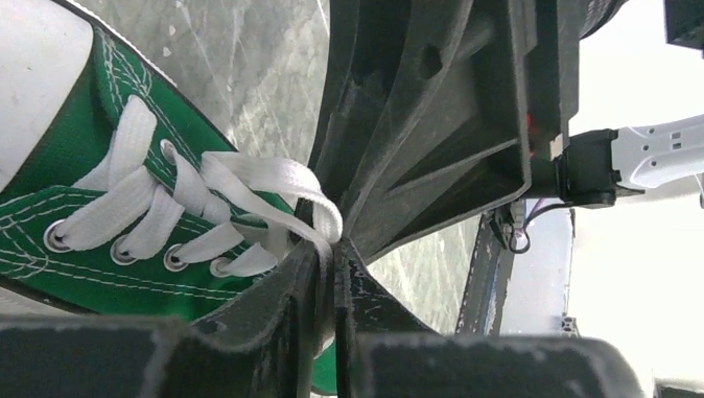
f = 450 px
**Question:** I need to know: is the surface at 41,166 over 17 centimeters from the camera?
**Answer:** No.

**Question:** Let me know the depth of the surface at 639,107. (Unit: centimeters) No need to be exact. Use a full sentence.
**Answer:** The camera sees the surface at 639,107 at a depth of 78 centimeters.

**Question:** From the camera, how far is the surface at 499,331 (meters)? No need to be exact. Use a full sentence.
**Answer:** From where the picture was taken, the surface at 499,331 is about 0.55 meters away.

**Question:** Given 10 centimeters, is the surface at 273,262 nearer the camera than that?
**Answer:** No.

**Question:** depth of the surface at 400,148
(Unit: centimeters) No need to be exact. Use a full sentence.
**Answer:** The surface at 400,148 is at a depth of 14 centimeters.

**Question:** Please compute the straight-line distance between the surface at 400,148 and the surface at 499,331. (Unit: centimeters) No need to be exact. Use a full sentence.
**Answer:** distance from the surface at 400,148 to the surface at 499,331 is roughly 48 centimeters

